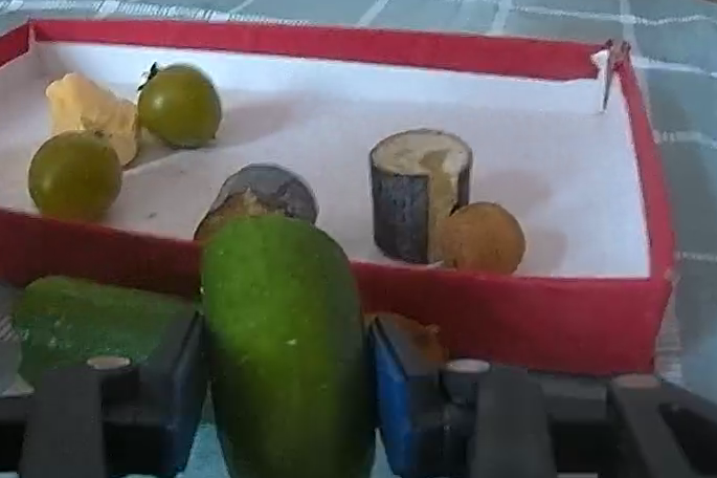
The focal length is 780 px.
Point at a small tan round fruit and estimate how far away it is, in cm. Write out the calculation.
Position in the image: (480, 235)
Endpoints: (441, 238), (524, 238)
Apparent size = 524 - 441 = 83 px
True size ≈ 2.7 cm
Distance = focal length × true size / apparent size = 780 × 2.7 / 83 = 25.4 cm
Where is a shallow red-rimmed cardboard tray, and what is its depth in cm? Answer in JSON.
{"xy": [312, 98], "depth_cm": 38.5}
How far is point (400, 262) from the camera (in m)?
0.26
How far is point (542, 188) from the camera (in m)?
0.30
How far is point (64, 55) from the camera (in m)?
0.43
